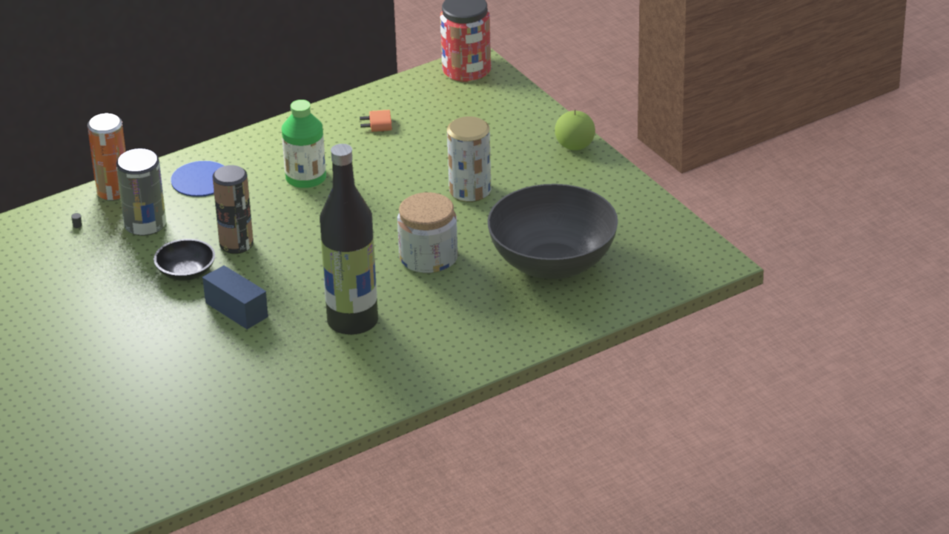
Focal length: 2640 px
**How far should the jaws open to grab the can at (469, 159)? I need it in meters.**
0.07 meters

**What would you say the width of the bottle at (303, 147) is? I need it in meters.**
0.06 meters

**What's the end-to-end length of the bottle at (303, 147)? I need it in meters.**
0.14 meters

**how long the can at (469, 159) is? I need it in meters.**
0.13 meters

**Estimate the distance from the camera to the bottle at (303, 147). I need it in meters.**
4.12 meters

